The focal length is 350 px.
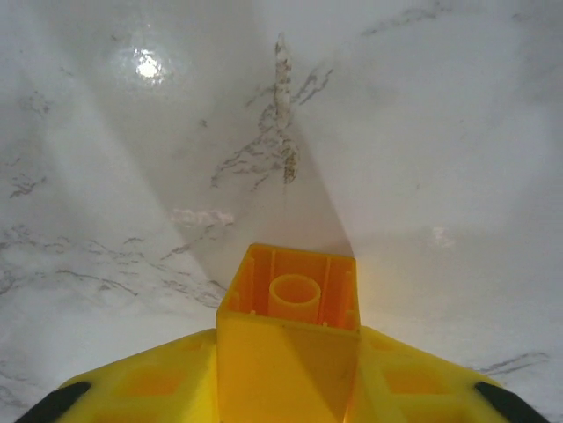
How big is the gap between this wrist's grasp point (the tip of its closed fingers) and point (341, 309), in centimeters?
1.9

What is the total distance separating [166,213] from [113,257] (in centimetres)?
2.8

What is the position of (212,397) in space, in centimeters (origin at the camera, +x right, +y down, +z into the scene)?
(-1.3, 3.6, 6.7)

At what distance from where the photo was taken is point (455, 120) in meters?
0.080

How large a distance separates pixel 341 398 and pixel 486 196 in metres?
0.060

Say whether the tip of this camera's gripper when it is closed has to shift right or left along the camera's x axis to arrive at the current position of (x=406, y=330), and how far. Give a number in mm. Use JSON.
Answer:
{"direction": "right", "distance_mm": 38}

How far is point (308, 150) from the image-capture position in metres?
0.090

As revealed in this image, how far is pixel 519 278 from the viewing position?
0.304 feet

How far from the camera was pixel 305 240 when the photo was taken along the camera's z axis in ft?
0.328

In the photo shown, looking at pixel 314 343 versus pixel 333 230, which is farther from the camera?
pixel 333 230

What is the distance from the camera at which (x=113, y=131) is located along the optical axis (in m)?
0.097

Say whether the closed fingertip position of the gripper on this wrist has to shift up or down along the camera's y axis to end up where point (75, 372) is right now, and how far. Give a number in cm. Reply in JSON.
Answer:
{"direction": "down", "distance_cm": 3.0}

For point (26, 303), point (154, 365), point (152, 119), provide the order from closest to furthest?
point (154, 365) < point (152, 119) < point (26, 303)

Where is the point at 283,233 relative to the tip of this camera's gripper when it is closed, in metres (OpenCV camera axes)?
(0.000, -0.030, 0.007)

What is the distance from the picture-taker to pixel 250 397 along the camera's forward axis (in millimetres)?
83

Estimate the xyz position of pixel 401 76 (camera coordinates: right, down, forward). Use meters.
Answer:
(0.028, -0.032, 0.079)

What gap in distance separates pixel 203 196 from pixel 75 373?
0.344ft

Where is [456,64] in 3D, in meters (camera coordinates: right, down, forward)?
(0.039, -0.033, 0.076)

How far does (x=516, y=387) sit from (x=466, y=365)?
0.058 feet

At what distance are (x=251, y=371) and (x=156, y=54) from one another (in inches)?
3.19

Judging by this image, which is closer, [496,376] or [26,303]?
[496,376]

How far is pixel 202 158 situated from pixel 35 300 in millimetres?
93

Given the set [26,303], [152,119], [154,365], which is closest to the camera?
[154,365]

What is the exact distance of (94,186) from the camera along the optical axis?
106 mm

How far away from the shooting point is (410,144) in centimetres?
8.4

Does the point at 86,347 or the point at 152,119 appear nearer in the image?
the point at 152,119

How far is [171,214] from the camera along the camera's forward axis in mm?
105
